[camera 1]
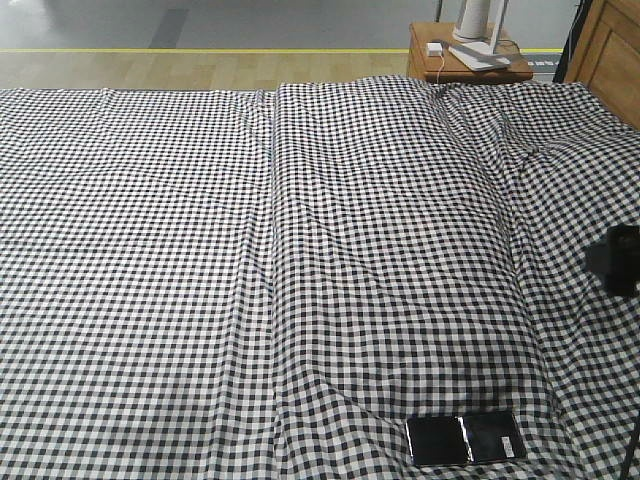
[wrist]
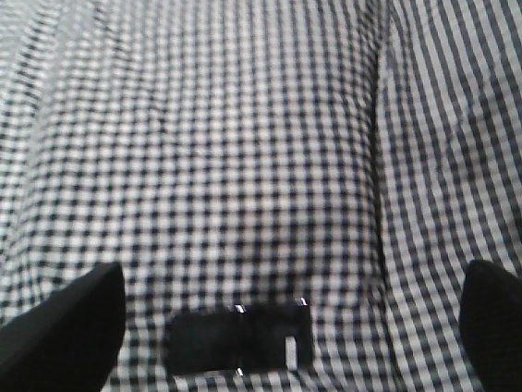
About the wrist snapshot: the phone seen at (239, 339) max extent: 16.5 centimetres
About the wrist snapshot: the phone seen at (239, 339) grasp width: 7.0 centimetres
